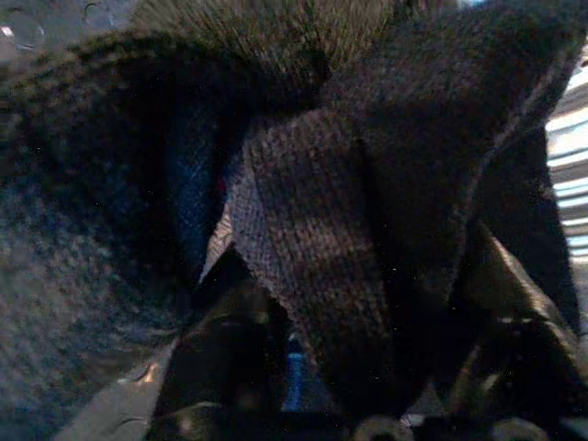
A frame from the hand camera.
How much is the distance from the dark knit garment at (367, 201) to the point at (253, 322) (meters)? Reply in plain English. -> A string stretched from the dark knit garment at (367, 201) to the point at (253, 322) would measure 0.028 m.
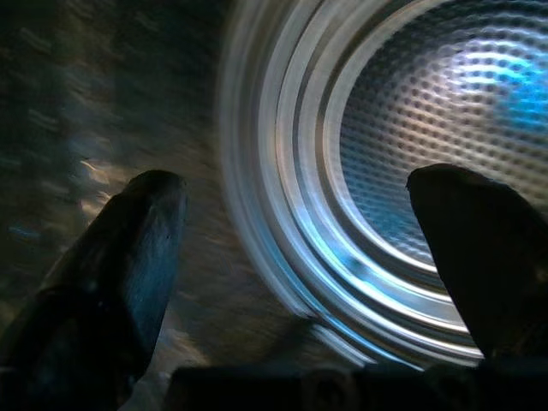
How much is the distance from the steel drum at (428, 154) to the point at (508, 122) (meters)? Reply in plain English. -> A string stretched from the steel drum at (428, 154) to the point at (508, 122) would measure 0.085 m.
